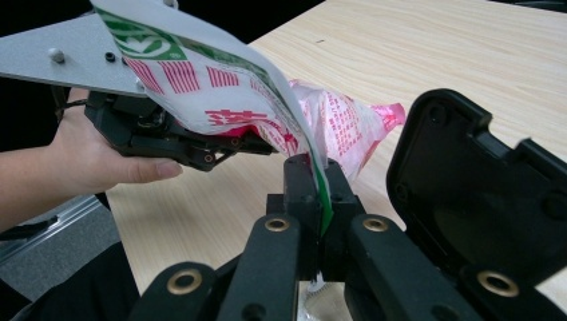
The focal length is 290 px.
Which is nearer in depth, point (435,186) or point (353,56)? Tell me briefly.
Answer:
Point (435,186) is closer.
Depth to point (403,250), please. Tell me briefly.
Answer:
That's 6.1 centimeters.
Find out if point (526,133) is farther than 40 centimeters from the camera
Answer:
no
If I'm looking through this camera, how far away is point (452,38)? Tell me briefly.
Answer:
Close to 39.7 centimeters.
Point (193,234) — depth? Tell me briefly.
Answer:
It's 28.6 centimeters away.
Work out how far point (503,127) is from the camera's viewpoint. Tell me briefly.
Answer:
Around 28.5 centimeters.
